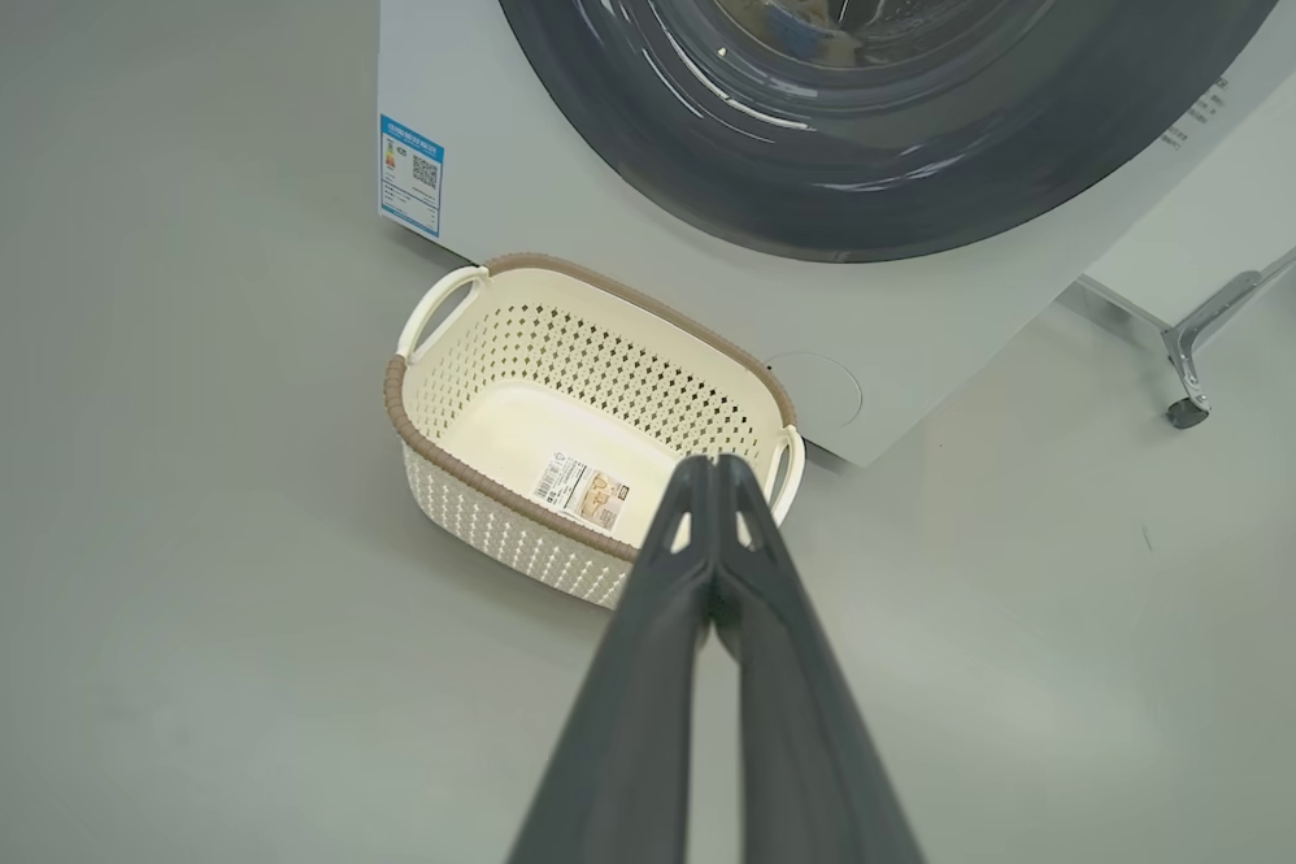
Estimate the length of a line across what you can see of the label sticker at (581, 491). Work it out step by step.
Physical size ≈ 7.7 cm
Edge pixels: (543, 474), (621, 509)
Apparent size = √((621 - 543)² + (509 - 474)²) = 85 px
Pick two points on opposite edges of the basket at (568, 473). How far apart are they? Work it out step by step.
Physical size ≈ 24.7 cm
Edge pixels: (520, 570), (654, 302)
Apparent size = √((654 - 520)² + (570 - 302)²) = 300 px
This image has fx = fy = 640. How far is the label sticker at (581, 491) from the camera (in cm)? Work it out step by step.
Distance from the camera = focal length × physical size / apparent size = 640 × 7.7 / 85 = 58.0 cm
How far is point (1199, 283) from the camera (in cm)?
114.9
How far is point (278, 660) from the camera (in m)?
0.422
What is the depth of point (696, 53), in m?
0.451
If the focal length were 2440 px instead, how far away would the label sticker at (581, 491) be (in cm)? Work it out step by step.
Distance from the camera = focal length × physical size / apparent size = 2440 × 7.7 / 85 = 221.0 cm
